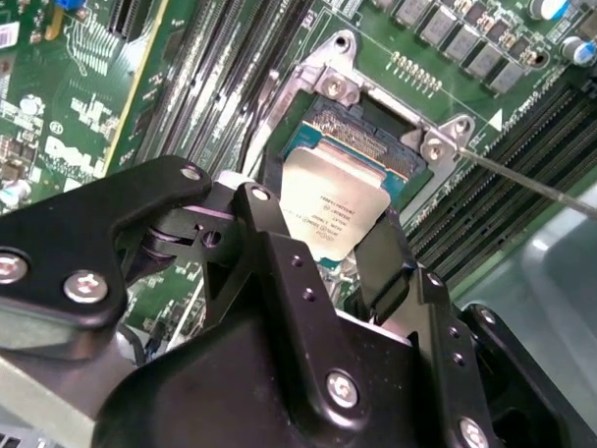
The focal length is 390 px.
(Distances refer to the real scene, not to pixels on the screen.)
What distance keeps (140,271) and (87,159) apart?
0.309 feet

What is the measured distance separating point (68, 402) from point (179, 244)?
5.2 cm

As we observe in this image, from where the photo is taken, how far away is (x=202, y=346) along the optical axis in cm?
6.4

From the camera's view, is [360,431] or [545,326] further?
[545,326]

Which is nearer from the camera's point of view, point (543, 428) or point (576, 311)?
point (543, 428)

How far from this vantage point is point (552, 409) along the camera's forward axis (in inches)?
3.45

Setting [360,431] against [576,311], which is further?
[576,311]

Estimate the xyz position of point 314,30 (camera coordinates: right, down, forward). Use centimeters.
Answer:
(0.6, -6.7, 13.3)

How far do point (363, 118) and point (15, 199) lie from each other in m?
0.15

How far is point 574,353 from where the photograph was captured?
0.14 m

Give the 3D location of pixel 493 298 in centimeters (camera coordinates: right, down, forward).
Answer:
(9.1, 3.5, 18.2)

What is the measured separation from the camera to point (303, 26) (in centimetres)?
13.3

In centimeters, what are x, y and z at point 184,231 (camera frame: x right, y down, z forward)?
(-3.0, 0.2, 10.0)

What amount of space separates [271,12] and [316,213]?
7.2cm

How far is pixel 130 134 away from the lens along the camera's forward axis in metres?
0.13

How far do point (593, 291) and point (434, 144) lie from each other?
8.1cm

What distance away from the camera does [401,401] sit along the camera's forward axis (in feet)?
0.25

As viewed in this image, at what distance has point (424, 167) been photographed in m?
0.15

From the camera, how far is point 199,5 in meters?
0.13

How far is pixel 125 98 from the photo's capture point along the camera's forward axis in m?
0.15

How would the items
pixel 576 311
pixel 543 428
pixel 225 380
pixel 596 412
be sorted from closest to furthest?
pixel 225 380 < pixel 543 428 < pixel 596 412 < pixel 576 311

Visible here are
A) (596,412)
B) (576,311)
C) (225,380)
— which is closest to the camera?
(225,380)

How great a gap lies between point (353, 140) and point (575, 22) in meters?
0.08
